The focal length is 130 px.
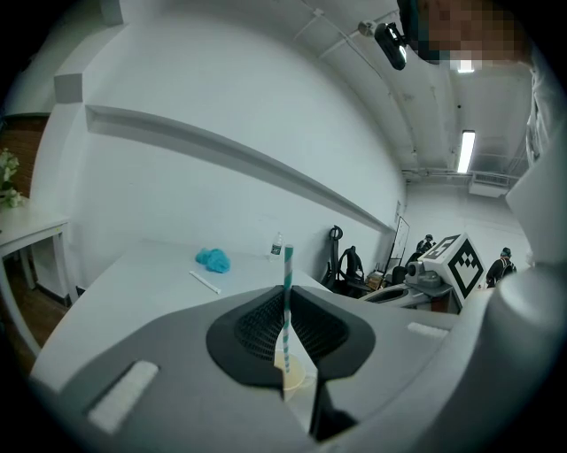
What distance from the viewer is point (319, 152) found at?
1.137 meters

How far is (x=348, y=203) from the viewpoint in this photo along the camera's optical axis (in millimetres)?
1630

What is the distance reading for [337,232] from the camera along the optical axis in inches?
58.60

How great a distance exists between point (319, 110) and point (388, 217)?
249.6cm

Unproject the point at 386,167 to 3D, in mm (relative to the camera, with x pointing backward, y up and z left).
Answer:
(-2059, 1086, -1917)

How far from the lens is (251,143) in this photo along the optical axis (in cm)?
81.2

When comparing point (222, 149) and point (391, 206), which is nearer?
point (222, 149)

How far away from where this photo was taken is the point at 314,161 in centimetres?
112.3

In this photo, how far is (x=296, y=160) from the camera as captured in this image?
1.020m

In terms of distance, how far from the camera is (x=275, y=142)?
904 mm

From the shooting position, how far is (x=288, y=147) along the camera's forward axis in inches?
37.87

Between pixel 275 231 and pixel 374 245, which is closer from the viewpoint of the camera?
pixel 275 231

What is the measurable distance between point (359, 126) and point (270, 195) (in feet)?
5.246

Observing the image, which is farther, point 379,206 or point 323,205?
point 379,206

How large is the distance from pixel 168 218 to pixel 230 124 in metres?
0.744

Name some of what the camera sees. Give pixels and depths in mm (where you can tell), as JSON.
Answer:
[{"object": "cup", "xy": [289, 372]}, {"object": "teal-and-white striped straw", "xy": [286, 296], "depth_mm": 103}]

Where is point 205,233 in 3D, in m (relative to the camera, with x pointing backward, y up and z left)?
(-0.865, -0.059, 0.568)

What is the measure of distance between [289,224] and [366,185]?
1307 millimetres
